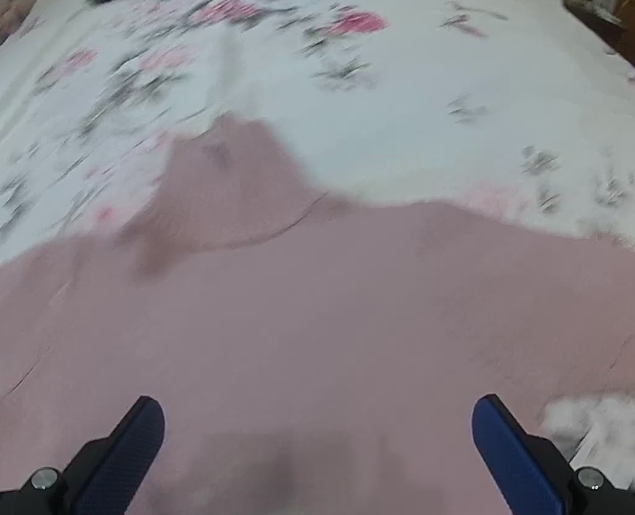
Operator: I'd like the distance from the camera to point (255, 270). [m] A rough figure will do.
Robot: Depth: 0.30 m.
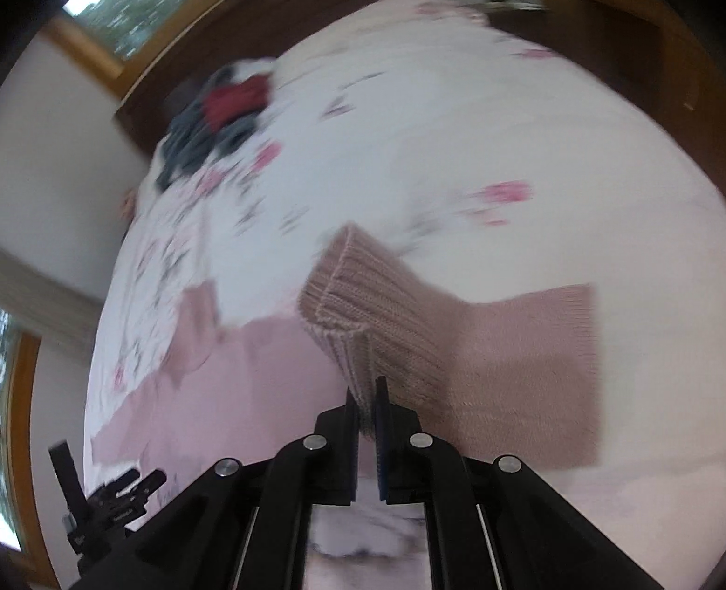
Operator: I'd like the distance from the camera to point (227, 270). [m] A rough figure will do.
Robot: Depth: 0.45 m.
